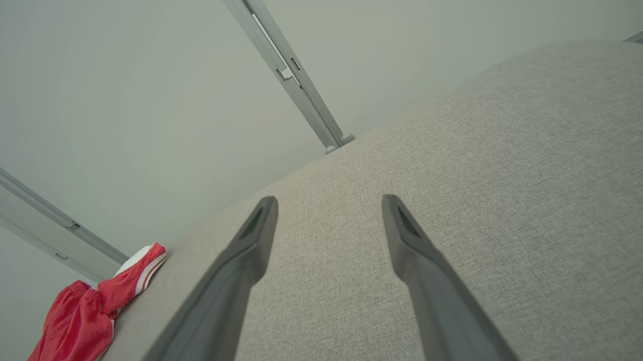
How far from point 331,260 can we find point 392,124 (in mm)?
262

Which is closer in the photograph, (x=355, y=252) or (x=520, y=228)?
(x=520, y=228)

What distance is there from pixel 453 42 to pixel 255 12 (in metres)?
0.48

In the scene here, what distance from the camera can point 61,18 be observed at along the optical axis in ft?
1.92

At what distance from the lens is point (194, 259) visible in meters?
0.43

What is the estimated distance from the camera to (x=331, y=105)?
0.72 meters

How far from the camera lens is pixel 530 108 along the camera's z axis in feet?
0.89

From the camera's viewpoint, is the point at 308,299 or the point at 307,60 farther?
the point at 307,60

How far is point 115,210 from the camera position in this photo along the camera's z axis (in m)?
0.89

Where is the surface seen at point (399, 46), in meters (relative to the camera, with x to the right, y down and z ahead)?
(0.191, -0.330, 0.646)

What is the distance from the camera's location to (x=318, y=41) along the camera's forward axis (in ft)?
2.09

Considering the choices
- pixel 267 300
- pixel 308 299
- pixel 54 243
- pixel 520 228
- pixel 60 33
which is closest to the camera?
pixel 520 228

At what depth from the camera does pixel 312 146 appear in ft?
2.54

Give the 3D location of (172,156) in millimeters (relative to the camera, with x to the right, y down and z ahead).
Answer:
(-446, -72, 784)

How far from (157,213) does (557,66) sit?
1.06 metres

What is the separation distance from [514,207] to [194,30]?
28.01 inches

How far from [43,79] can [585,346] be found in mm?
1079

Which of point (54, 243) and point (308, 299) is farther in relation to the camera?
point (54, 243)

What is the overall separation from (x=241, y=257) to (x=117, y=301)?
0.50 m

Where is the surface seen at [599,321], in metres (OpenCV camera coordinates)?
(0.150, 0.076, 0.133)

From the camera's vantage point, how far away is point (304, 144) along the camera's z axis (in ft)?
2.53

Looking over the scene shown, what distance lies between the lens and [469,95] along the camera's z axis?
355 mm

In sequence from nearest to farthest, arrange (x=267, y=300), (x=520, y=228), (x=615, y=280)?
(x=615, y=280) → (x=520, y=228) → (x=267, y=300)
